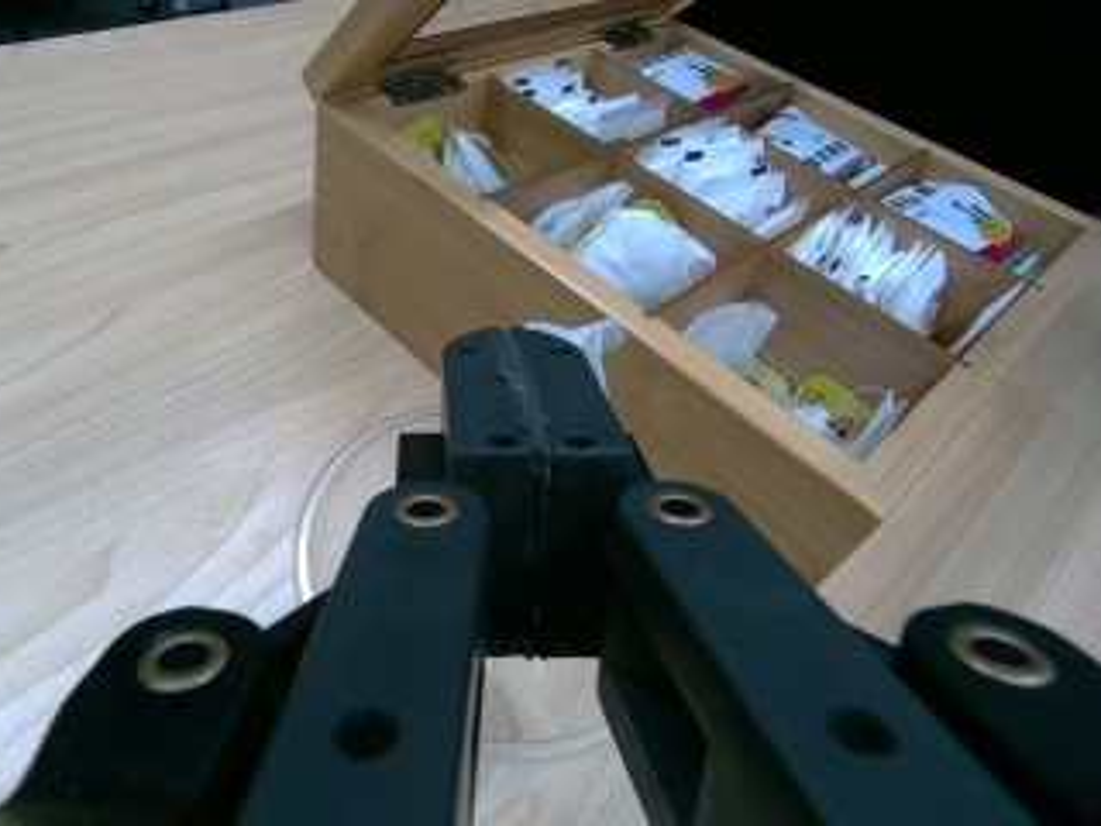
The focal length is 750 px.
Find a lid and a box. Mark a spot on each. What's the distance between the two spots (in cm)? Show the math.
Lid: at (397, 36), depth: about 25.2 cm
Box: at (431, 249), depth: about 26.0 cm
Gap across the image: about 7.1 cm
Depth gap = 26.0 - 25.2 = 0.8 cm
Total distance = sqrt(gap across the image^2 + depth gap^2) = sqrt(7.1^2 + 0.8^2) = 7.1 cm
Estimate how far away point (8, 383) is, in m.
0.259
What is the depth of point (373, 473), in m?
0.256
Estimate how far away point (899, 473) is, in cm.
18.7
